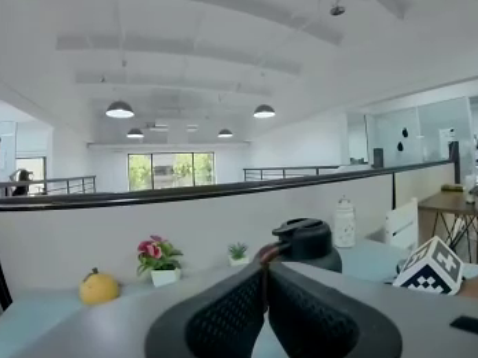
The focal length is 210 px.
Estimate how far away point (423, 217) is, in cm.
123.8
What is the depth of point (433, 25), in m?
2.406
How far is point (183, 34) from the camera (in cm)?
355.3
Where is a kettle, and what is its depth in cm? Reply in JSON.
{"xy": [304, 239], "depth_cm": 32.4}
